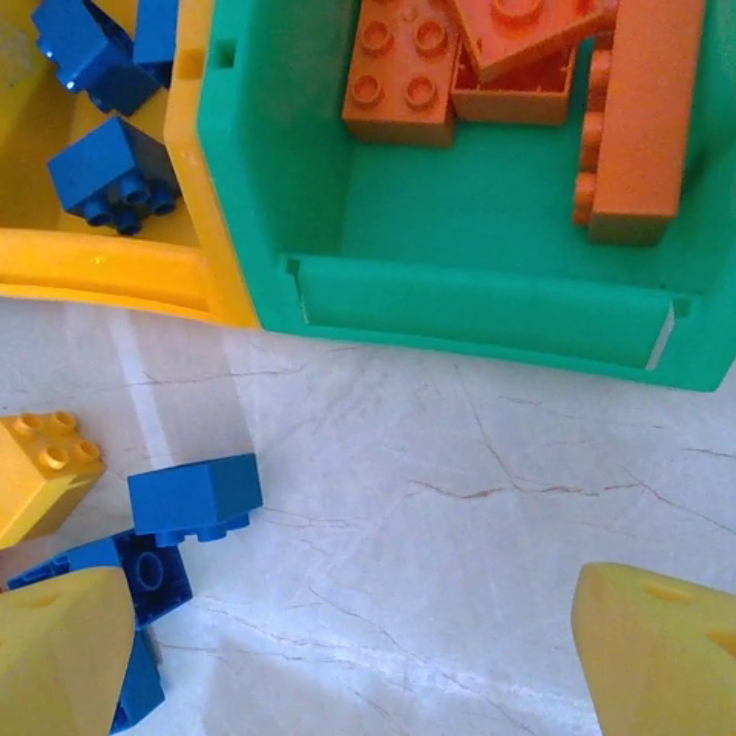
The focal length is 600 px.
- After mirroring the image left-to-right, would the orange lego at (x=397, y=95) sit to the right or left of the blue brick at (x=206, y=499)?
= left
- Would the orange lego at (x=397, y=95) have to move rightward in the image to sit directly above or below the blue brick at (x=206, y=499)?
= no
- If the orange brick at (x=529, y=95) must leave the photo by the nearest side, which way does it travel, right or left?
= right
